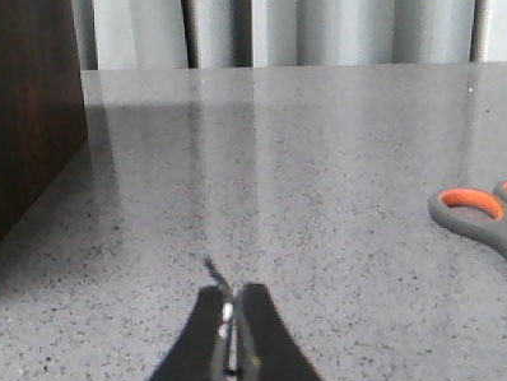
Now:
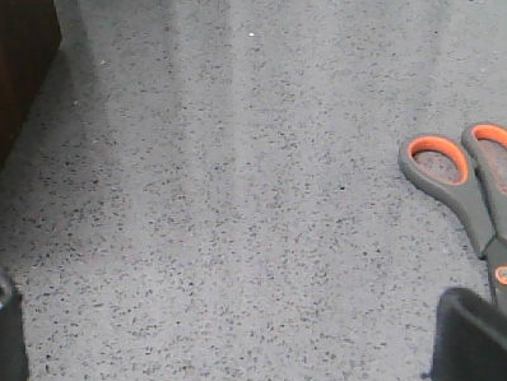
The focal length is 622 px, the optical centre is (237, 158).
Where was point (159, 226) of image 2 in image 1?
[179, 258]
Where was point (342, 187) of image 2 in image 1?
[371, 231]
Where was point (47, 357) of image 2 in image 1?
[47, 359]
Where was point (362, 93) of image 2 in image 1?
[387, 168]
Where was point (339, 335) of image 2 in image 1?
[376, 343]
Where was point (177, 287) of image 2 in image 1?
hidden
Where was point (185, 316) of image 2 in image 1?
hidden
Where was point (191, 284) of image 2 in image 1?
hidden
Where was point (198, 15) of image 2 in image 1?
[225, 122]
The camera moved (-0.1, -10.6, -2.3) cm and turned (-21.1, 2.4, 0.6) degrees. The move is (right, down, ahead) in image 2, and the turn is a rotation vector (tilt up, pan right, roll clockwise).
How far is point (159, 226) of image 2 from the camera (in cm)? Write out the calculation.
In image 1: (179, 258)
Lens distortion: small
Corrected for the turn = (179, 258) rotated by (21.1, -2.4, -0.6) degrees = (152, 27)
Parallax in y = 27 - 226 = -199 px
Pixels from centre = 27 - 158 = -131 px
Depth = (focal length · move down - pixels from centre · move ahead) / parallax = (622 · (-10.6) - (-131) · (-2.3)) / (-199) = (-6593.2 - 301.3) / (-199) = -6894.5 / (-199) = 34.6 cm
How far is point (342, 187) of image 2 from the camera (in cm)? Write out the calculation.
In image 1: (371, 231)
Lens distortion: small
Corrected for the turn = (371, 231) rotated by (21.1, -2.4, -0.6) degrees = (346, -3)
Parallax in y = -3 - 187 = -190 px
Pixels from centre = -3 - 158 = -161 px
Depth = (focal length · move down - pixels from centre · move ahead) / parallax = (622 · (-10.6) - (-161) · (-2.3)) / (-190) = (-6593.2 - 370.3) / (-190) = -6963.5 / (-190) = 36.6 cm
